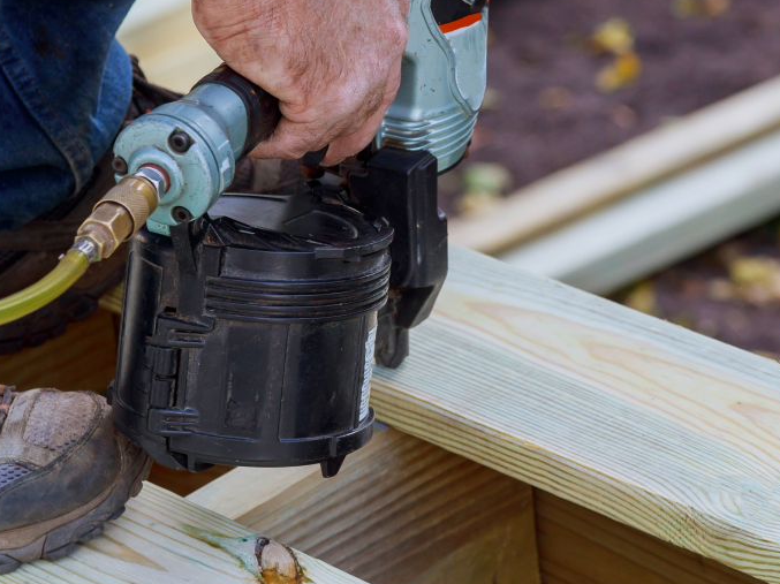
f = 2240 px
Q: Which one is farther, camera-wise: the spot at (x=158, y=357) or the spot at (x=758, y=115)?
A: Probably the spot at (x=758, y=115).
Q: Which one is farther, camera-wise: the rubber grip at (x=251, y=105) or the spot at (x=528, y=159)?
A: Probably the spot at (x=528, y=159).
Q: What's the depth of the spot at (x=30, y=423) in this frame? No need to be exact.
A: The depth is 117 cm.
Q: Measure the straight-line distance from the spot at (x=30, y=423) to the rubber grip at (x=251, y=105). No need to be exact.
A: Straight line: 21 cm.
Q: I'm wondering how far the spot at (x=528, y=159) is from the spot at (x=158, y=357). No need to be exact.
A: Close to 75 cm.
